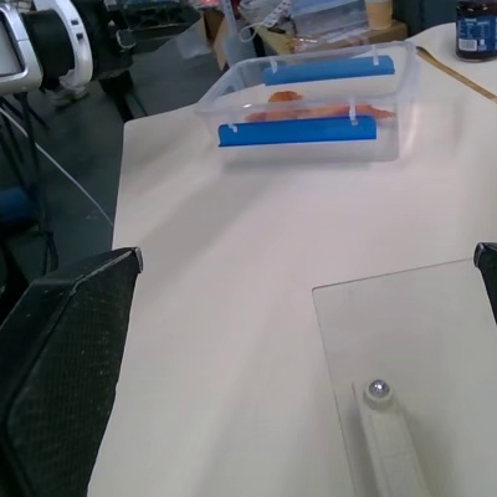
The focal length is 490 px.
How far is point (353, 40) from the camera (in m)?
1.046
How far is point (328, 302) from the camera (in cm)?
31.4
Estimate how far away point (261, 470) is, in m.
0.236
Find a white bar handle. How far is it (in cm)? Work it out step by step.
Pixel: (398, 461)
Opposite edges: (373, 465), (416, 451)
Span in pixels = √((416 − 373)² + (465 − 451)²) = 45 px
Actual span ≈ 1.9 cm
Distance = focal length × actual span / span in pixels = 490 × 1.9 / 45 = 20.7 cm
